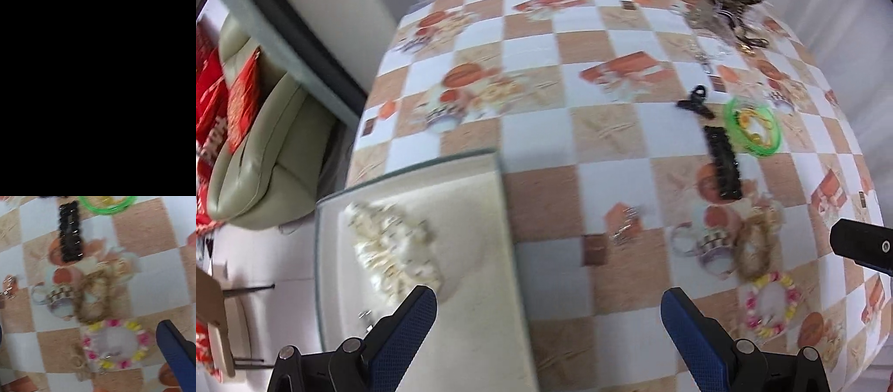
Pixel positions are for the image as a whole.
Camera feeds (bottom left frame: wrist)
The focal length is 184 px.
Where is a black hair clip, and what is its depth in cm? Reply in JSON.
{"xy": [71, 232], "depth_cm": 22.2}
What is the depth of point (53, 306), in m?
0.232
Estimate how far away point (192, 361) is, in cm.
6.3
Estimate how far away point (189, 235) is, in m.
0.177
